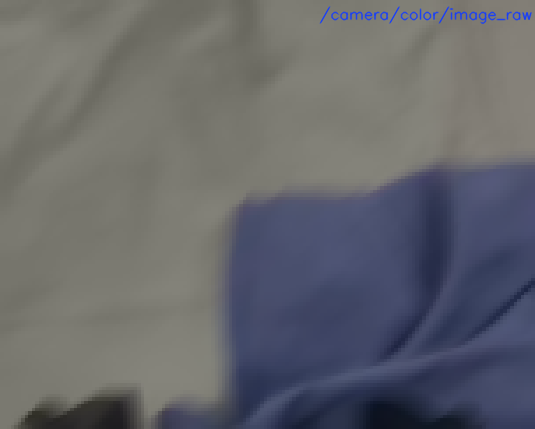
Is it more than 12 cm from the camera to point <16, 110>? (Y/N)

Y

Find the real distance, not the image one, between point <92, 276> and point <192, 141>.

9.0 cm

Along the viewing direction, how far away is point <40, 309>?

17.3 cm

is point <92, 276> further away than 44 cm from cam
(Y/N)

N

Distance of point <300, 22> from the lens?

22.1 cm

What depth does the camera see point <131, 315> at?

17.2 cm

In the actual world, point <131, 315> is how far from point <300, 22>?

20.2 cm

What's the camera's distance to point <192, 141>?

19.7 cm

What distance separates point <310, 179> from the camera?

18.9 cm

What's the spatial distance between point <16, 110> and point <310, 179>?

20.0 cm

